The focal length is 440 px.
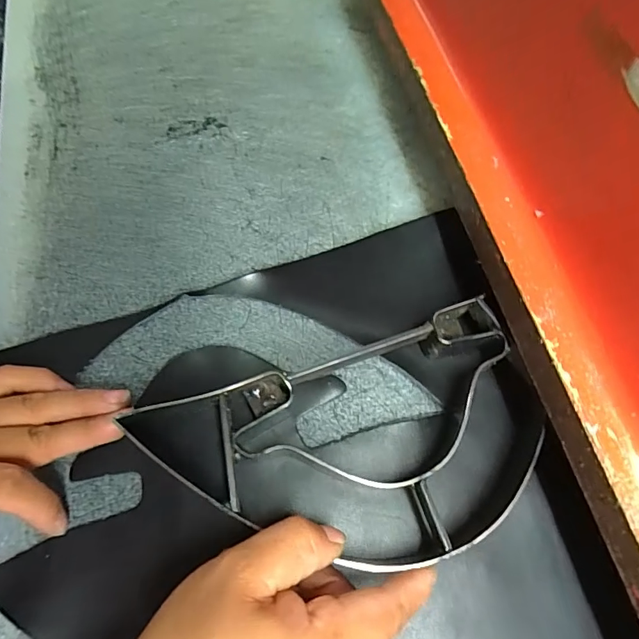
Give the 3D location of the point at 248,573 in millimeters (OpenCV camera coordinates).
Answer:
(-29, 103, 177)

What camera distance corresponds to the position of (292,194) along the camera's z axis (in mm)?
332

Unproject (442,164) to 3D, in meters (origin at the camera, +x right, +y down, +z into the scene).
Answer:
(0.083, -0.105, 0.294)

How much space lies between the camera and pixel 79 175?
0.322 meters

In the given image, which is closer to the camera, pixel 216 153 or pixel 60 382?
pixel 60 382

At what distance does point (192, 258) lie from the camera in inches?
11.98

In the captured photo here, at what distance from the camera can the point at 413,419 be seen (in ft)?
0.882

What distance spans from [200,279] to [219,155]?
107mm

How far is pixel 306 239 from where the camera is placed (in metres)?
0.318

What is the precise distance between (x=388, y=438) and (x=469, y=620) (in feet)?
0.330

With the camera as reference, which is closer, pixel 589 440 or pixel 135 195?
pixel 589 440

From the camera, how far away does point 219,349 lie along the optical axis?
279 millimetres

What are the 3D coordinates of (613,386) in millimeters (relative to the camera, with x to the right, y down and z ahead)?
(142, 32, 211)

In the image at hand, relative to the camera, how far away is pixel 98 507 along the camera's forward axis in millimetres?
241

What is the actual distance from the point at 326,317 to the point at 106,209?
178mm

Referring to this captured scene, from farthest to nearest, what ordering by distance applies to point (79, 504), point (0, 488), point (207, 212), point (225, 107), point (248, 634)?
point (225, 107) > point (207, 212) > point (79, 504) > point (0, 488) > point (248, 634)

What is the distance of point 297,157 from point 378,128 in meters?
0.078

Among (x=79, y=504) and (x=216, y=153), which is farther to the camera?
(x=216, y=153)

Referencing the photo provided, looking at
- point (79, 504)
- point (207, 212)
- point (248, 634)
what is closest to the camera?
point (248, 634)

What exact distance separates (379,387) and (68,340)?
19.9 centimetres

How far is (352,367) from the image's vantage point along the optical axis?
281 mm

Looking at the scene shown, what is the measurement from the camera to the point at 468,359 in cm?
28.6

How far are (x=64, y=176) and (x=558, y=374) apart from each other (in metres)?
0.350
